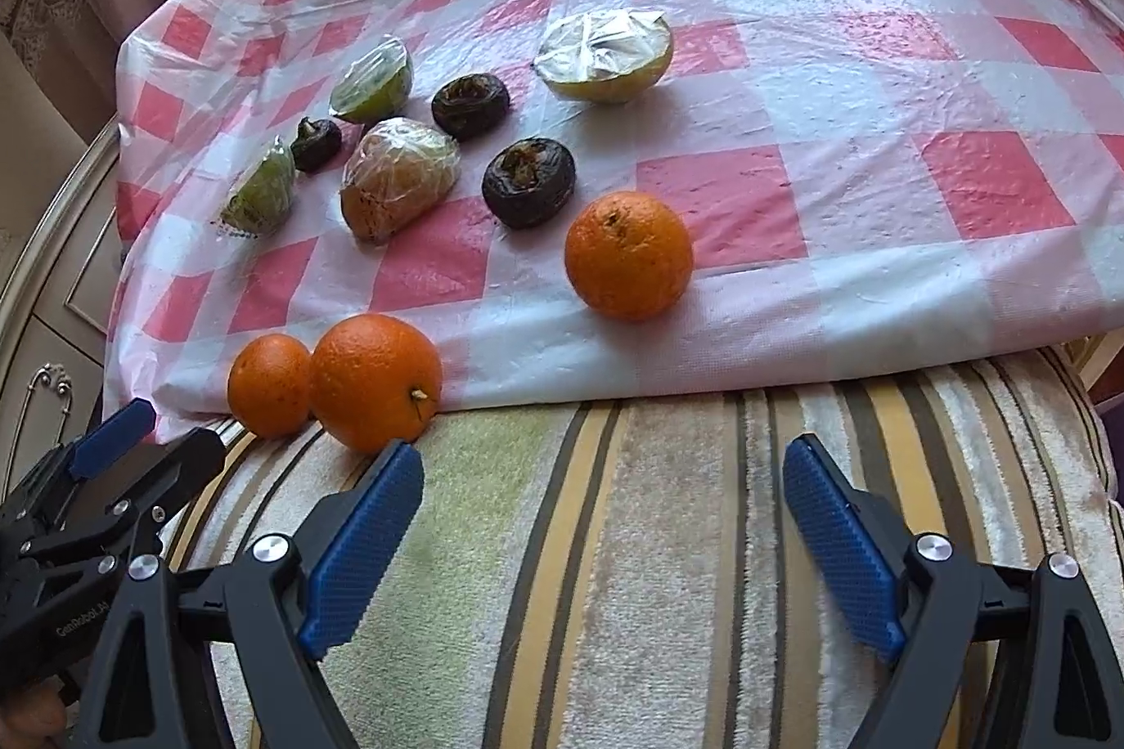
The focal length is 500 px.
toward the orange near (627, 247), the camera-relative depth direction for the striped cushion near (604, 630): farther
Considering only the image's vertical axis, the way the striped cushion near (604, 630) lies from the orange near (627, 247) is down.
